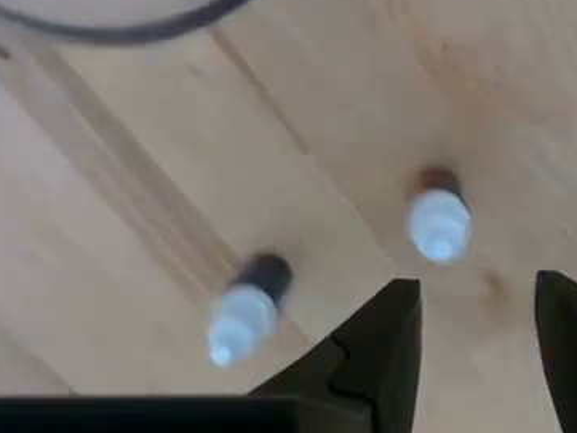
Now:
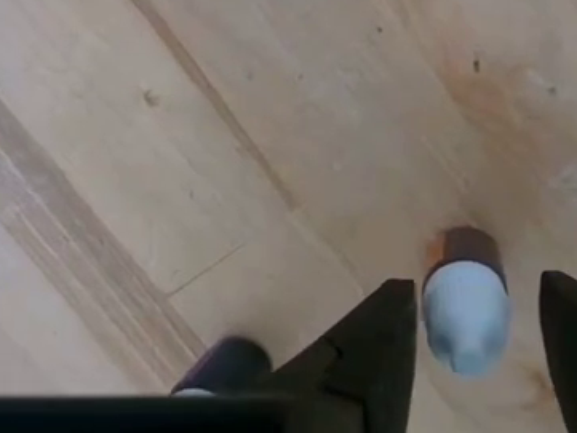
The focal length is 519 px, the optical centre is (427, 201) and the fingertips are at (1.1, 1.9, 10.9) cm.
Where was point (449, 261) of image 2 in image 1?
[424, 189]
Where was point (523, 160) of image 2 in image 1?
[478, 116]
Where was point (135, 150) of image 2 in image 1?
[183, 109]
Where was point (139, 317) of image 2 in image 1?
[186, 236]
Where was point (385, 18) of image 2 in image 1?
[379, 14]
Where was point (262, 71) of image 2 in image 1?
[284, 50]
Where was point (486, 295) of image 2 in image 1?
[452, 211]
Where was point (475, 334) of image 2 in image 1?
[444, 243]
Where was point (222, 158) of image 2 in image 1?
[252, 115]
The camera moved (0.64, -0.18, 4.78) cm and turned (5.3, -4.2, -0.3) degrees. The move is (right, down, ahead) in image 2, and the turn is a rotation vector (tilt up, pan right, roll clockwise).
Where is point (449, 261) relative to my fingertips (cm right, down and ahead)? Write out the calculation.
Match in image 1: (424, 189)
Lens distortion: small
Without the rotation = (424, 189) rotated by (-5.3, 4.2, 0.3) degrees = (462, 237)
Parallax in y = 237 - 261 = -24 px
Pixels from centre = 237 - 201 = 36 px
Depth = (focal length * move down - pixels from centre * move ahead) / parallax = (519 * (-0.18) - 36 * 4.78) / (-24) = (-93.42 - 172.08) / (-24) = -265.5 / (-24) = 11.1 cm
Right of the camera = (x - centre x) * depth / focal length = (449 - 427) * 11.1 / 519 = 0.5 cm
Down from the camera = (y - centre y) * depth / focal length = (261 - 201) * 11.1 / 519 = 1.3 cm
Offset = (right, down, depth) - fingertips = (0.5, 1.3, 11.1) - (1.1, 1.9, 10.9) = (-0.6, -0.6, 0.2) cm
If I closed now, would that point be between the fingertips? yes
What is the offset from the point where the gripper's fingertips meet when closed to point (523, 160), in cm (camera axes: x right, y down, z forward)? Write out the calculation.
Match in image 1: (478, 116)
Lens distortion: small
Without the rotation = (478, 116) rotated by (-5.3, 4.2, 0.3) degrees = (516, 164)
Parallax in x = 516 - 523 = -7 px, too small to triangulate
Estimated depth ~ 12.7 cm
Right of the camera = (x - centre x) * depth / focal length = (523 - 427) * 12.7 / 519 = 2.3 cm
Down from the camera = (y - centre y) * depth / focal length = (160 - 201) * 12.7 / 519 = -1.0 cm
Offset = (right, down, depth) - fingertips = (2.3, -1.0, 12.7) - (1.1, 1.9, 10.9) = (1.2, -2.9, 1.8) cm
If I closed now, would that point be between the fingertips? no
